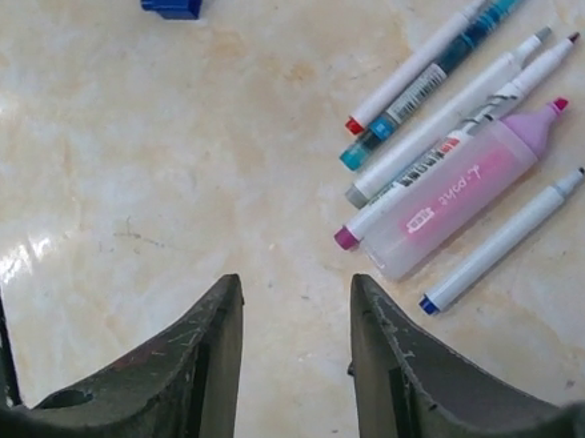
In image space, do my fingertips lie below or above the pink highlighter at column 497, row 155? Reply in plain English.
The fingertips appear below the pink highlighter at column 497, row 155 in the frame.
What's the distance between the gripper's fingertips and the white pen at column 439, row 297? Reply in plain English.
The distance separating the white pen at column 439, row 297 from the fingertips is 10.4cm.
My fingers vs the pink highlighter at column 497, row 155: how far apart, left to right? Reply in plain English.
I need to move sideways to line up with the pink highlighter at column 497, row 155, and the move is 7.9cm right.
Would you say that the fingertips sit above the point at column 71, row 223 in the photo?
No.
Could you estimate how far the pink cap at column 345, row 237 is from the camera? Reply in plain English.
By my estimate, the pink cap at column 345, row 237 is 25.4cm from the camera.
